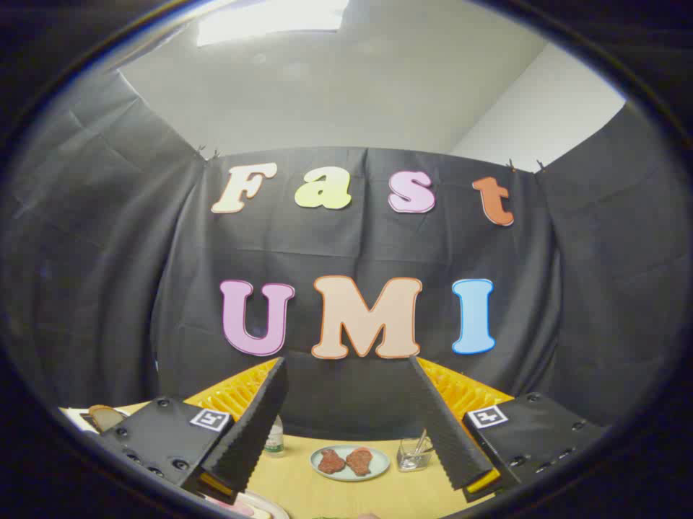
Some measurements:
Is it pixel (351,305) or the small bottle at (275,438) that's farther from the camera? Pixel (351,305).
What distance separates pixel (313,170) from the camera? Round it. 34 in.
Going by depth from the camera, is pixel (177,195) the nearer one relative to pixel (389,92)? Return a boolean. True
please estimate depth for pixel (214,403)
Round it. 3 in.
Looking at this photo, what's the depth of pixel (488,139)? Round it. 53 in.
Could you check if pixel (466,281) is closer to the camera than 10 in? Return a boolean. False
